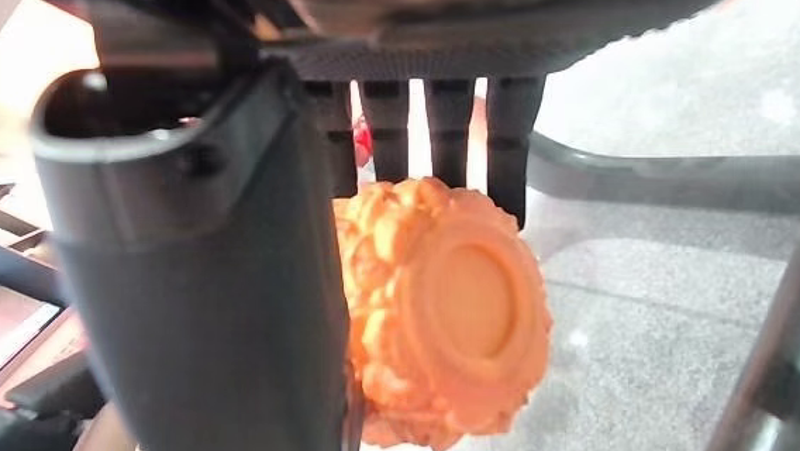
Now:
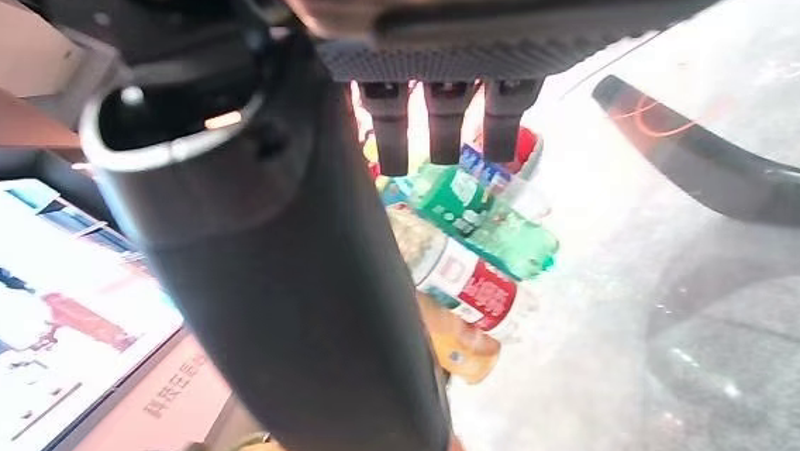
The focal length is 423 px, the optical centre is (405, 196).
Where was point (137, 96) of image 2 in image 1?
on the gripper
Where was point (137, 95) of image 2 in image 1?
on the gripper
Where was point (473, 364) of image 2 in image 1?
hidden
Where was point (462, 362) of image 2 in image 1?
hidden
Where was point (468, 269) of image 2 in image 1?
hidden
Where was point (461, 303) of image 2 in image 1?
hidden
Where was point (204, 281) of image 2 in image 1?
on the gripper
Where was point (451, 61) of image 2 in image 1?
on the gripper
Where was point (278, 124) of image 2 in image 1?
on the gripper
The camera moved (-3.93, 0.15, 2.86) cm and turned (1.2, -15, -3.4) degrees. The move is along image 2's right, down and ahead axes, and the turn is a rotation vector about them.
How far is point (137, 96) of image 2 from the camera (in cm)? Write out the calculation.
Match in image 1: it moves with the camera, so can't triangulate
Depth by eye ≈ 4.7 cm
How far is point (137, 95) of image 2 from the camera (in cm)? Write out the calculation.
Match in image 1: it moves with the camera, so can't triangulate
Depth by eye ≈ 4.7 cm
